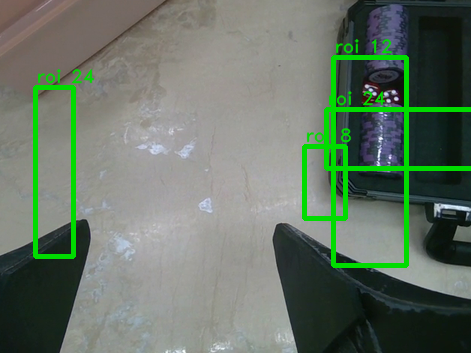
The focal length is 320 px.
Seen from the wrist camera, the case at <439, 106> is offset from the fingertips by 25.7 cm to the right.
